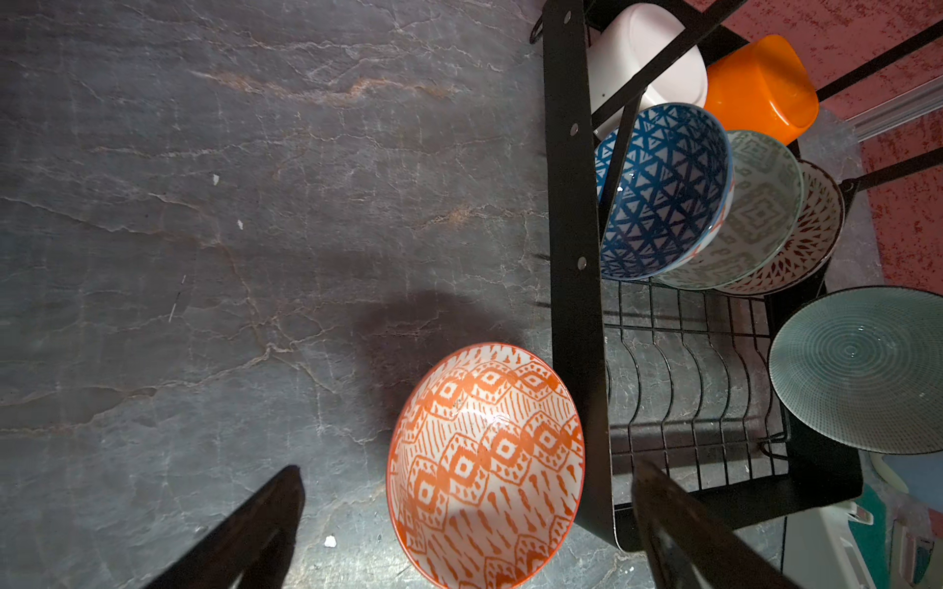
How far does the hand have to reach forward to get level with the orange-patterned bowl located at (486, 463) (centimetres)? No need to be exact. Something like 9 cm.
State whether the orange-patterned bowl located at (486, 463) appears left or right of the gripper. That's right.
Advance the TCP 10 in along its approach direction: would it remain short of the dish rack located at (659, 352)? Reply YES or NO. NO
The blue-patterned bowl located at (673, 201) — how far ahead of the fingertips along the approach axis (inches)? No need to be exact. About 8 in, forward only.
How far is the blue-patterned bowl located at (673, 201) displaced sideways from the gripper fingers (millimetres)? About 165 mm right.
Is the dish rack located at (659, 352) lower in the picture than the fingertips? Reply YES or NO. NO.
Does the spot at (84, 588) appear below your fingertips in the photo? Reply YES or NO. YES.
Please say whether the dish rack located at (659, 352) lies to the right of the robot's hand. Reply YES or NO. YES
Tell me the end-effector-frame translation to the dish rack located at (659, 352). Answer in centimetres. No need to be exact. Shift 17 cm right, 9 cm down and 18 cm forward.
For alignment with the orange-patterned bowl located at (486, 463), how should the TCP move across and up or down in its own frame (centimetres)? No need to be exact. Go 1 cm right and 11 cm down.
